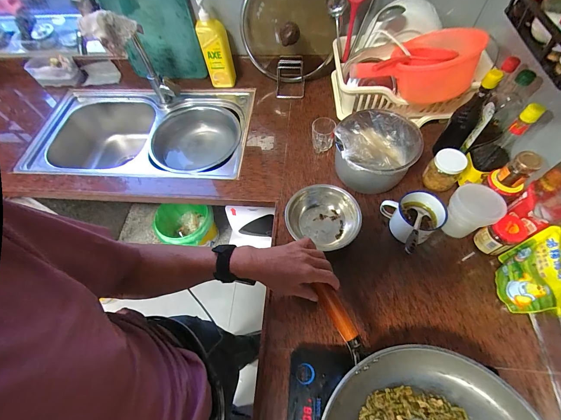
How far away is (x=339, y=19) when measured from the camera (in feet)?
2.79

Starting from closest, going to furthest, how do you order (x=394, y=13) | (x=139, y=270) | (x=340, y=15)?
(x=139, y=270), (x=394, y=13), (x=340, y=15)

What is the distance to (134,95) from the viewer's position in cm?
103.9

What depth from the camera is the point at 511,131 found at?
59.4 centimetres

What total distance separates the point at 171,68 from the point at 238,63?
276mm

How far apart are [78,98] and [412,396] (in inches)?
55.40

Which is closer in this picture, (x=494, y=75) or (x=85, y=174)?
(x=494, y=75)

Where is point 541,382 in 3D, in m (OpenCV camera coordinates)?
(0.513, 0.340, 0.529)

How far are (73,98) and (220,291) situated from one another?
100.8 centimetres

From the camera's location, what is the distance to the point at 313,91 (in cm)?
97.8

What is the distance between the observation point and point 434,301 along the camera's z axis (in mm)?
610

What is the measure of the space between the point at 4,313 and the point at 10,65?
1369 millimetres

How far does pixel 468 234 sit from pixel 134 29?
1.08 metres

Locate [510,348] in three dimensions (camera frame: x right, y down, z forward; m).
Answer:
(0.475, 0.286, 0.557)

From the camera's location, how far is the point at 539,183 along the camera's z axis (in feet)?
1.97

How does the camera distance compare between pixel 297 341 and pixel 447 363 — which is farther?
pixel 297 341

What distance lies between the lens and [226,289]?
130.5cm

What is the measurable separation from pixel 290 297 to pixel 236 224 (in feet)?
2.40

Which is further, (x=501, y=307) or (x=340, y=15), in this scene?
(x=340, y=15)

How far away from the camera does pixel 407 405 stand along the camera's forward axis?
18.65 inches

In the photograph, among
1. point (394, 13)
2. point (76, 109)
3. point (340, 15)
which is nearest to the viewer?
point (394, 13)

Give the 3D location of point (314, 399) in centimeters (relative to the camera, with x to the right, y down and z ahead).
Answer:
(6.4, 35.2, 50.2)

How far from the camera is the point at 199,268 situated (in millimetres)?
435
